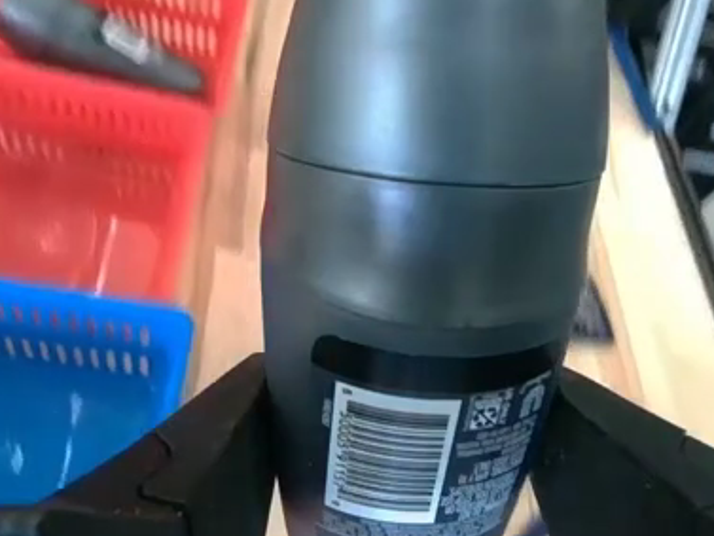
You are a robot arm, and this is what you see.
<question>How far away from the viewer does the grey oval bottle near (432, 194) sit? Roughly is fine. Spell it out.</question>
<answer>Sixty-five millimetres</answer>
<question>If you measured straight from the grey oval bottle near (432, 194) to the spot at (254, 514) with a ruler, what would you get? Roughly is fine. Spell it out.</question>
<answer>Fifty millimetres</answer>
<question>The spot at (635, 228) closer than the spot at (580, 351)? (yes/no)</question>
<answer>No</answer>
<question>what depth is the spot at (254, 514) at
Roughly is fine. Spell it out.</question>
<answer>Eighty-three millimetres</answer>
